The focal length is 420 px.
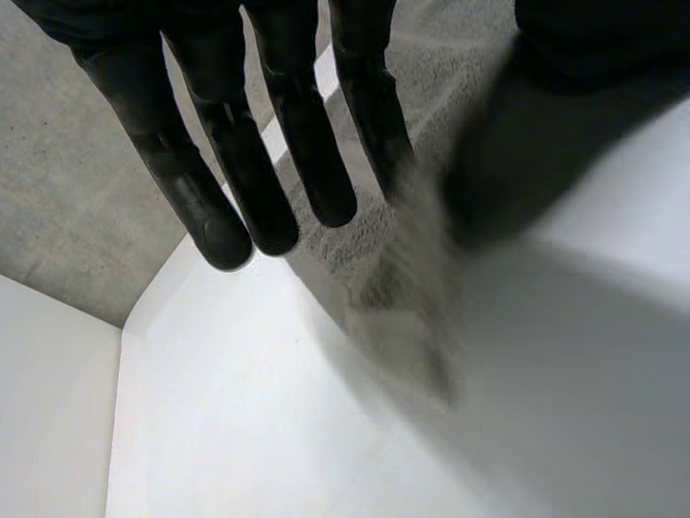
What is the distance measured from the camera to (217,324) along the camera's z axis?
36.8 centimetres

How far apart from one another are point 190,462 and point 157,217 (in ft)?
1.388

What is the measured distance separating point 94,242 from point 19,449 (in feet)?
1.049

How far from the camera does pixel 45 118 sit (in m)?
0.528

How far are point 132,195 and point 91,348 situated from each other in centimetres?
21.4

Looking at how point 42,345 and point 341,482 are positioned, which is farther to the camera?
point 42,345

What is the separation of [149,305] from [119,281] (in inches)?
3.59

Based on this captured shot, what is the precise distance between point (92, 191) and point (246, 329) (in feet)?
1.299

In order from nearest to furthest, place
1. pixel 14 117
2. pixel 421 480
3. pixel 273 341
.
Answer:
pixel 421 480, pixel 273 341, pixel 14 117

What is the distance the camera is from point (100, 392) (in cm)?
46.8

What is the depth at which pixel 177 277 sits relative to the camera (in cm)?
54.0

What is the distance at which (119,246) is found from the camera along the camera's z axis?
1.999 ft

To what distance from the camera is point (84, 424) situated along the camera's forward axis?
0.411 meters

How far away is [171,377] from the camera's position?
38.3 cm

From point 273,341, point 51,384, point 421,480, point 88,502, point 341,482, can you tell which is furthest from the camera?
point 51,384

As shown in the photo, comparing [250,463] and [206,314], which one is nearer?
[250,463]

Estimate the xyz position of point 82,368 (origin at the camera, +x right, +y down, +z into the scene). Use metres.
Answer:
(-0.304, 0.122, 0.485)

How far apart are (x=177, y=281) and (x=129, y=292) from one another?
0.154m

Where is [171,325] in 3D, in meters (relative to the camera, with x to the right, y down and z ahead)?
(-0.188, 0.068, 0.457)

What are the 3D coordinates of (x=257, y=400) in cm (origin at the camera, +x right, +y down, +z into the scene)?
(-5.6, 8.7, 26.6)

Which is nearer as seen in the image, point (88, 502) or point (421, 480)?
point (421, 480)

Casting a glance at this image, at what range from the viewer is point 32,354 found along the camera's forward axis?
0.454 m

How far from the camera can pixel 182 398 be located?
0.345m
